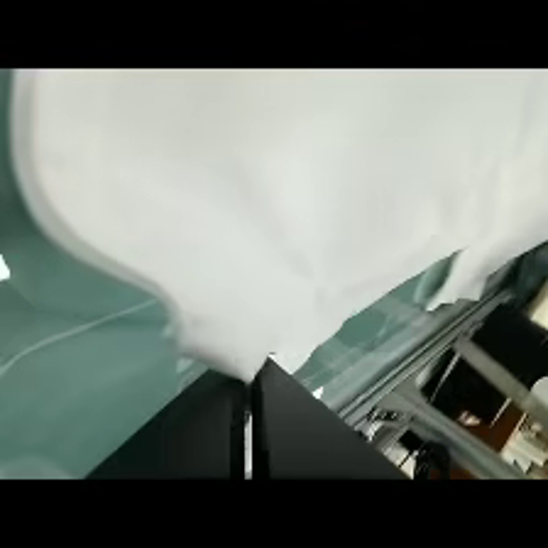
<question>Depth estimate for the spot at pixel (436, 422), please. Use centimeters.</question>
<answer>59.7 cm</answer>
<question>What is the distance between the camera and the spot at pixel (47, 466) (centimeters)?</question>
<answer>21.3 cm</answer>
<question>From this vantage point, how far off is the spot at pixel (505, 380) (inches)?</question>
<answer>26.5 in</answer>
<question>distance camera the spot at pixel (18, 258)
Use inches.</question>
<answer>6.1 in</answer>
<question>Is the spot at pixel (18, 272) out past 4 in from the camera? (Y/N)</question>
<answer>Y</answer>
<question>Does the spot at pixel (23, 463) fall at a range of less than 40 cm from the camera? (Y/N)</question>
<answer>Y</answer>
